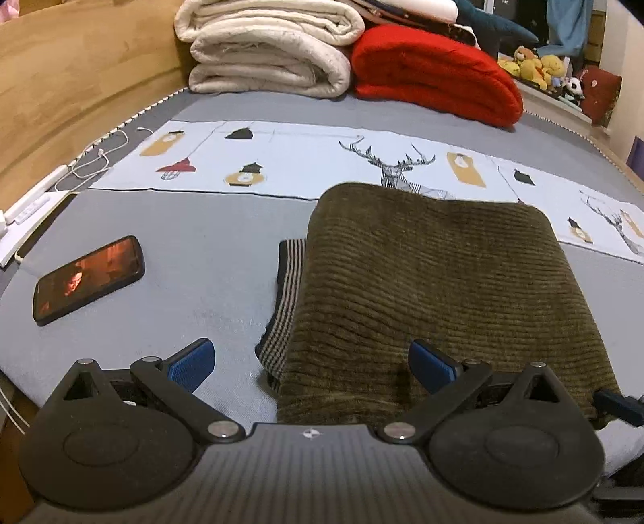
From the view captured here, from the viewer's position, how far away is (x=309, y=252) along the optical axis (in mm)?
218

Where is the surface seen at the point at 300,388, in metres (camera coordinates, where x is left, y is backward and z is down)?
(0.007, -0.150, 0.062)

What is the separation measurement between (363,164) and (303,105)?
0.365m

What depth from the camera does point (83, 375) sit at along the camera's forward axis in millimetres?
73

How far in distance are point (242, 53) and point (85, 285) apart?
2.642 ft

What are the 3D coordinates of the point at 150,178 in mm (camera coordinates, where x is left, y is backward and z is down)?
(269, -430, -151)

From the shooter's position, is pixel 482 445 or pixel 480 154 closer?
pixel 482 445

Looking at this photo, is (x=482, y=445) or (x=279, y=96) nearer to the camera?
(x=482, y=445)

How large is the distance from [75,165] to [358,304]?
2.202ft

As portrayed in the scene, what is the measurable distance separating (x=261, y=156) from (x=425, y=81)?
60.8 cm

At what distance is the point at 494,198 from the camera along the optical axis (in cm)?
43.6

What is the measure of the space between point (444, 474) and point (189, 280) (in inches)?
11.46

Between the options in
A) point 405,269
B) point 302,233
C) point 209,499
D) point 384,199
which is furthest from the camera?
point 302,233

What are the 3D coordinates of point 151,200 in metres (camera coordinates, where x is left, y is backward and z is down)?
(0.238, -0.389, -0.103)

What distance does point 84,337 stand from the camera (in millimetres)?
232

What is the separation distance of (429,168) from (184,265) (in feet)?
1.401

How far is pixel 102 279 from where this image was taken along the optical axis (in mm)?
275

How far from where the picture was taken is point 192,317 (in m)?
0.260

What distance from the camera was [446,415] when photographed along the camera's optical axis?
0.213 ft

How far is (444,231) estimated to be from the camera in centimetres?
26.7

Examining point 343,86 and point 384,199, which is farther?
point 343,86

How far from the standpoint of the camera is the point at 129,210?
37.0cm

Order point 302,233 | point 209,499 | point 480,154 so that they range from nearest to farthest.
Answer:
point 209,499, point 302,233, point 480,154
